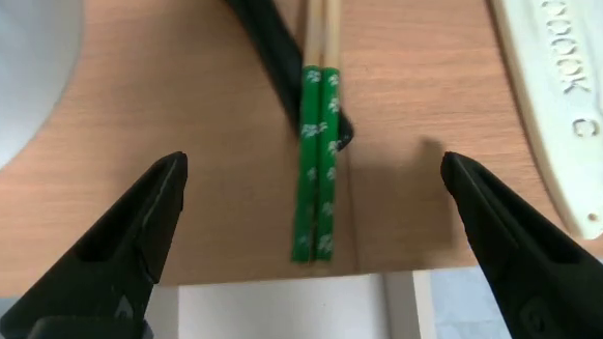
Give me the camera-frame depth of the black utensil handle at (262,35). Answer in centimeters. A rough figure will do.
15
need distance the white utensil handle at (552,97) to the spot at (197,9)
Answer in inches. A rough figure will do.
6
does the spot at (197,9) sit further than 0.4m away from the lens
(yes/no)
No.
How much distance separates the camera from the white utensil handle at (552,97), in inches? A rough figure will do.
6
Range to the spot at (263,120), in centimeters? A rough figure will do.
15
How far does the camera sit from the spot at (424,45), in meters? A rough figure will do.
0.16
